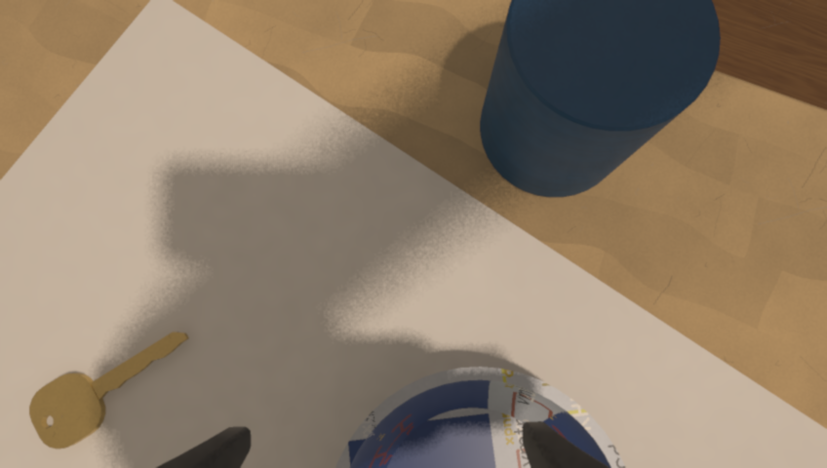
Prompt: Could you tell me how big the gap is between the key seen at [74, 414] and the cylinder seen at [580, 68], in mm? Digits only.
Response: 119

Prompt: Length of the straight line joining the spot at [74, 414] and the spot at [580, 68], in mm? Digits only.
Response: 185

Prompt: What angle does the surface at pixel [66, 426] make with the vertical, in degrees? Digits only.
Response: 90

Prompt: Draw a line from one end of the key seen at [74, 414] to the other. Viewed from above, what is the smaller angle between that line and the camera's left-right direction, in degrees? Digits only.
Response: 33

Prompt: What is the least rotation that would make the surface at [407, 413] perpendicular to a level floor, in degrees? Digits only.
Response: 29

